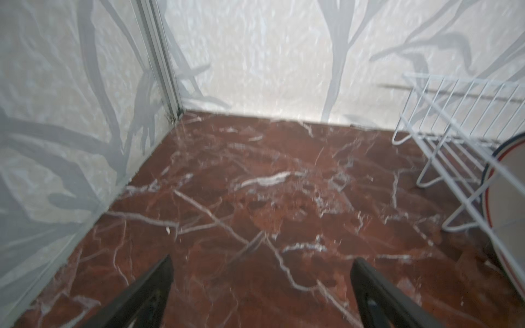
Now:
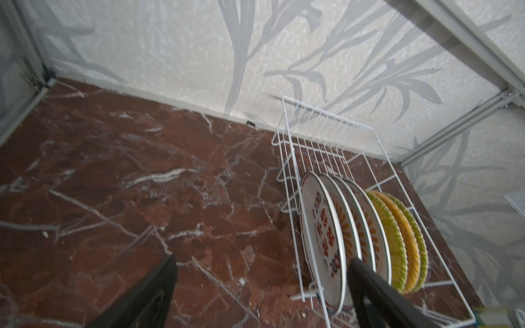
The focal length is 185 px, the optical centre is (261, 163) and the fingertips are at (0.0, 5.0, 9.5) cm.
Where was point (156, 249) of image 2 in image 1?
[270, 262]
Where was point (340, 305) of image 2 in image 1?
out of view
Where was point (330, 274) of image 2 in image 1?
out of view
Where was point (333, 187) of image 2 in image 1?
out of view
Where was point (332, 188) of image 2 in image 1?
out of view
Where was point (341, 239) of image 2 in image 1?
out of view
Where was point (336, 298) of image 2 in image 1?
out of view
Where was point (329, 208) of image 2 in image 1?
out of view
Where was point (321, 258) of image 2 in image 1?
out of view
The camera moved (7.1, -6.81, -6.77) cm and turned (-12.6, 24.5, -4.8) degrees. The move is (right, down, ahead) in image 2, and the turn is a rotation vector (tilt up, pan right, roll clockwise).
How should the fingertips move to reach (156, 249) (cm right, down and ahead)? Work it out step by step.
Match in image 1: (270, 262)
Lens distortion: small
Without the rotation = (270, 262) rotated by (12.6, -24.5, 4.8) degrees = (183, 217)
Parallax in y = 217 - 249 = -32 px
Pixels from centre = 217 - 163 = 54 px
Depth = (focal length * move down - pixels from centre * move ahead) / parallax = (185 * (-6.81) - 54 * (-6.77)) / (-32) = (-1259.85 - (-365.58)) / (-32) = -894.27 / (-32) = 27.9 cm
Right of the camera: about -15.9 cm
Down from the camera: about 12.3 cm
Offset = (right, down, depth) - fingertips = (-15.9, 12.3, 27.9) - (0.0, 5.0, 9.5) = (-15.9, 7.3, 18.4) cm
Between the fingers? no
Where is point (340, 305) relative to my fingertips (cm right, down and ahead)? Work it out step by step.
Match in image 1: out of view, so can't triangulate
Estimated depth: about 23.6 cm
Right of the camera: about 10.0 cm
Down from the camera: about 17.1 cm
Offset = (right, down, depth) - fingertips = (10.0, 17.1, 23.6) - (0.0, 5.0, 9.5) = (10.0, 12.1, 14.1) cm
Between the fingers? no
